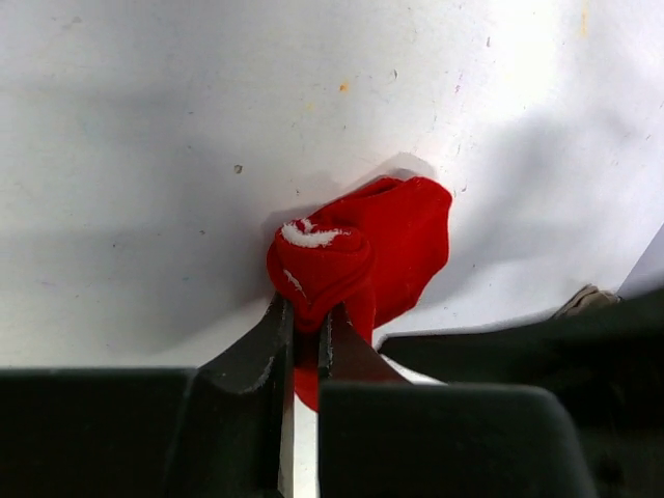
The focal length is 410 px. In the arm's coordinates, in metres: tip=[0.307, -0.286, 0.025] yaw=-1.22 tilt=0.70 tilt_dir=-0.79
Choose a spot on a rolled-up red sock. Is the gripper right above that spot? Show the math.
Rolled-up red sock: pixel (367, 253)
Going straight down, the gripper lands at: (289, 276)
Gap right in the image ≈ 0.014 m
Gap up in the image ≈ 0.021 m
Image right, in the arm's axes = (cos(yaw), sin(yaw)) = (cos(-1.22), sin(-1.22)) = (0.344, -0.939)
Image up, in the arm's axes = (-sin(yaw), cos(yaw)) = (0.939, 0.344)
Move = gap right × image right + gap up × image up = 0.014 × (0.344, -0.939) + 0.021 × (0.939, 0.344) = (0.025, -0.006) m
New position = tip + move = (0.307, -0.286) + (0.025, -0.006) = (0.332, -0.292) m
Distance to move = √(0.025² + (-0.006)²) = 0.026 m
Lined up (within 0.02 m)? 0.026 ≥ 0.02, so no
